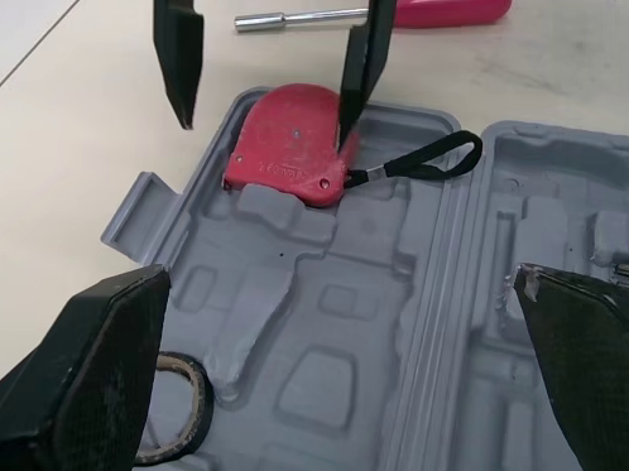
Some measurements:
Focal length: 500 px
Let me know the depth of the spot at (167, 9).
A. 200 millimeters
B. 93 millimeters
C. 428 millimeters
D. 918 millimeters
A
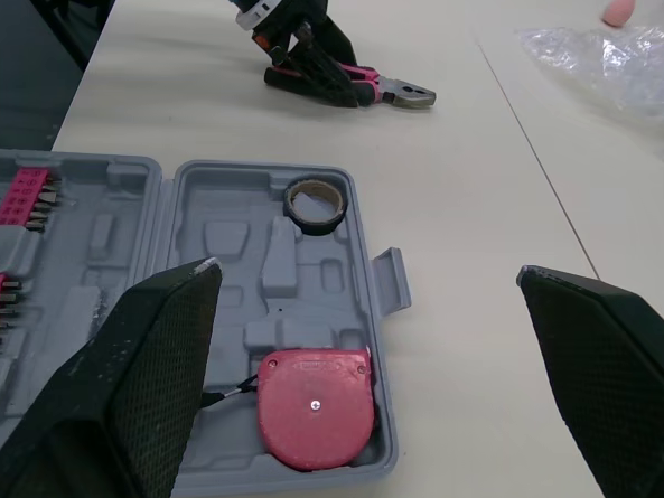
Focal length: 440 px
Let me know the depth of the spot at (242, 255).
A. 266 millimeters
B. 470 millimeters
A
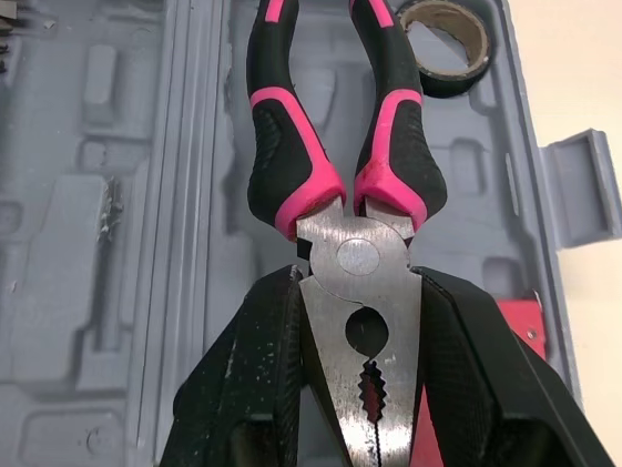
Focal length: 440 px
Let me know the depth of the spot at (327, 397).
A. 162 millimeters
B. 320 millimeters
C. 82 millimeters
C
